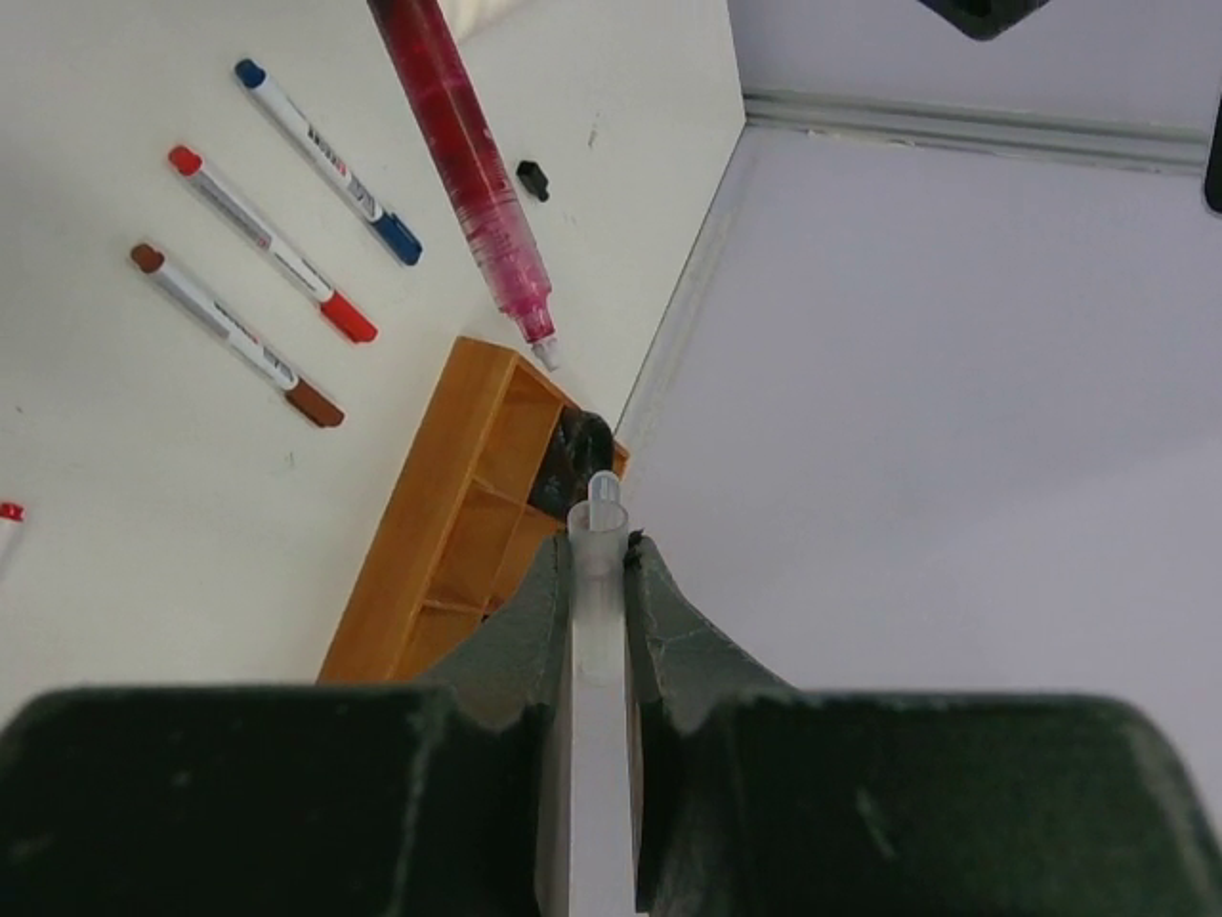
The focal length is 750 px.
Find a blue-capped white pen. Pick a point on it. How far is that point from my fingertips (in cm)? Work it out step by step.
Where the fingertips would meet: at (601, 545), depth ≈ 14.9 cm
Blue-capped white pen: at (388, 228), depth ≈ 40.6 cm
Ahead = object depth - fingertip depth = 40.6 - 14.9 = 25.7 cm
Right of the fingertips ≈ -12.0 cm
Down from the fingertips ≈ -14.4 cm
Distance = sqrt(ahead^2 + right^2 + down^2) = sqrt(25.7^2 + (-12.0)^2 + (-14.4)^2) = 31.8 cm
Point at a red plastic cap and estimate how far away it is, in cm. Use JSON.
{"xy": [184, 157], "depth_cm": 29.9}
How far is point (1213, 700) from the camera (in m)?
0.600
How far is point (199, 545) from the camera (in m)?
0.364
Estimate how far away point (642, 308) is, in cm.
77.2
